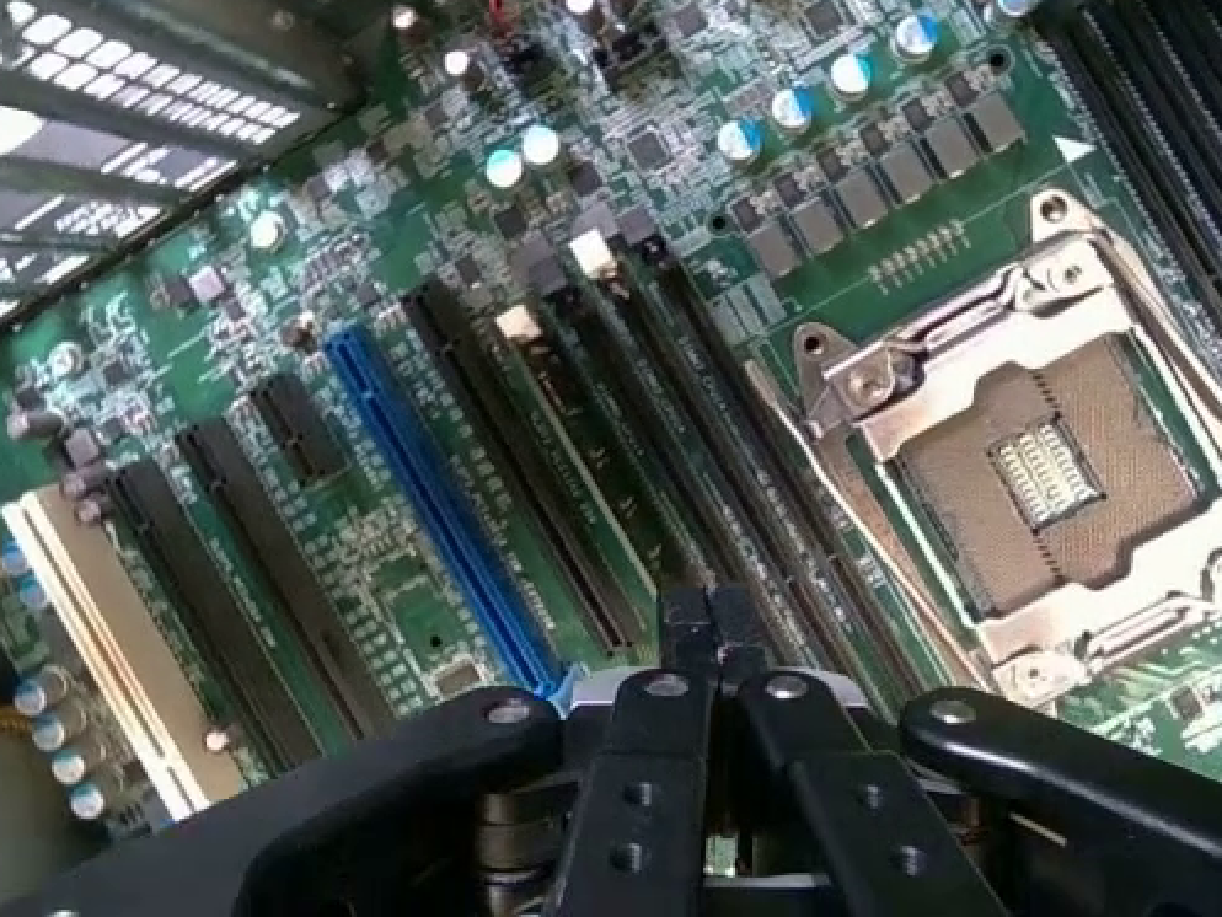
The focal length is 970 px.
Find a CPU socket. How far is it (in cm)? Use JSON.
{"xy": [1048, 478], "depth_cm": 20.0}
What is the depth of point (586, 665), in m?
0.215
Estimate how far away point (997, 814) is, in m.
0.096
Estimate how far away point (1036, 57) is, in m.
0.198
